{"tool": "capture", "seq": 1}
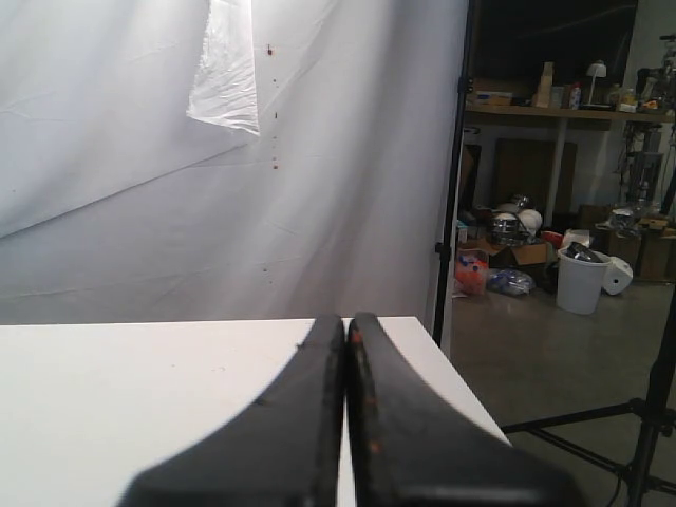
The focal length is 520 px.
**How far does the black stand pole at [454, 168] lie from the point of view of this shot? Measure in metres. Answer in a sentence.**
It's roughly 1.300 meters from the lens.

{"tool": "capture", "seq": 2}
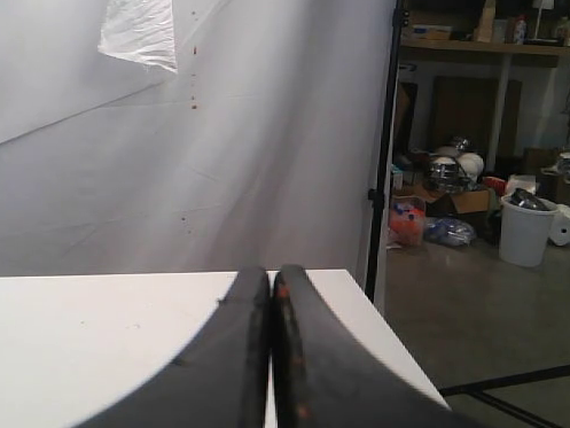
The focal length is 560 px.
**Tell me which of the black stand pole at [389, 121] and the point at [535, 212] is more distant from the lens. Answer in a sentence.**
The point at [535, 212] is the farther one.

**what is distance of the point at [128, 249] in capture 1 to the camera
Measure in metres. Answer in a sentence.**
It's 1.142 meters away.

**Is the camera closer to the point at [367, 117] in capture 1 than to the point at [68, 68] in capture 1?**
No.

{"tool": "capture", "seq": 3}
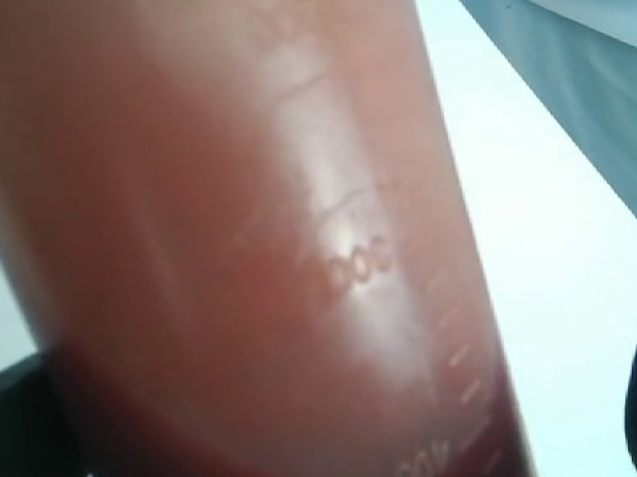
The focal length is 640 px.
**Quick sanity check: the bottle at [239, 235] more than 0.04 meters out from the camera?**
Yes.

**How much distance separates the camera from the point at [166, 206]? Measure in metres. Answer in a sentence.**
It's 0.081 meters away.

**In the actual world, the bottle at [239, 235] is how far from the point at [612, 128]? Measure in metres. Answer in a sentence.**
I'd say 1.043 meters.

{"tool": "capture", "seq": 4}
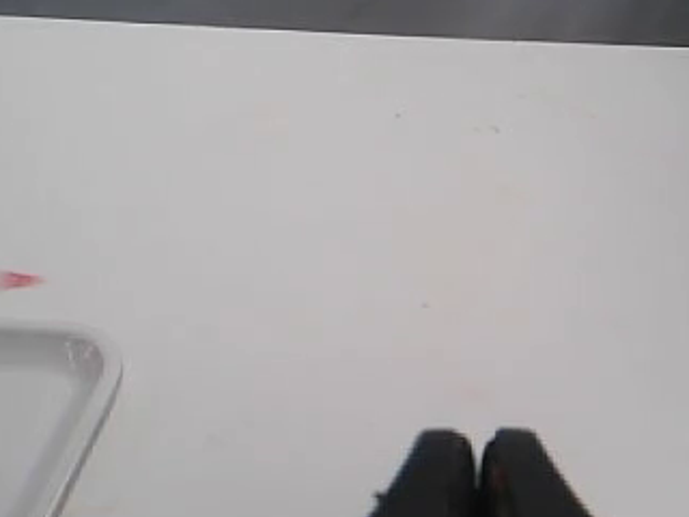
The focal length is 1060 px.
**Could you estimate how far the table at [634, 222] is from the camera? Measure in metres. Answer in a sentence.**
The depth is 0.495 meters.

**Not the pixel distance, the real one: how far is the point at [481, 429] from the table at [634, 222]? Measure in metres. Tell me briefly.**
~0.165 meters

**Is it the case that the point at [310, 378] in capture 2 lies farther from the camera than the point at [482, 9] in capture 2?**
No.

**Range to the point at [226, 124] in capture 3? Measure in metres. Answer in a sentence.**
It's about 0.080 meters away.

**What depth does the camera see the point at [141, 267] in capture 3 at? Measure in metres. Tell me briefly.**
About 0.083 meters.

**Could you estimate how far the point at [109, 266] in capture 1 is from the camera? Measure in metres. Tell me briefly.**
Roughly 1.141 meters.

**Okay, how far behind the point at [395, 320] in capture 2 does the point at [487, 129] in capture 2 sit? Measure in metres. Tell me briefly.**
About 1.330 meters further away.

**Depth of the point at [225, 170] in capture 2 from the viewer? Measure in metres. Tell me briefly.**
Roughly 1.225 meters from the viewpoint.

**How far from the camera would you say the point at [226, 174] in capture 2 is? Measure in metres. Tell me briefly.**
Maybe 1.229 meters.

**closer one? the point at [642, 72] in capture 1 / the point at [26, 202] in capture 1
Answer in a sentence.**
That's the point at [26, 202] in capture 1.

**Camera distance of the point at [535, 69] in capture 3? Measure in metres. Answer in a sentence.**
The camera is 1.073 meters from the point at [535, 69] in capture 3.

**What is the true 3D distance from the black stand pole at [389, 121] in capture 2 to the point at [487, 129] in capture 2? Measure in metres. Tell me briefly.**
~2.277 meters

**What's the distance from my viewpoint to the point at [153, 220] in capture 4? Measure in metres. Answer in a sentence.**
I'd say 0.505 meters.

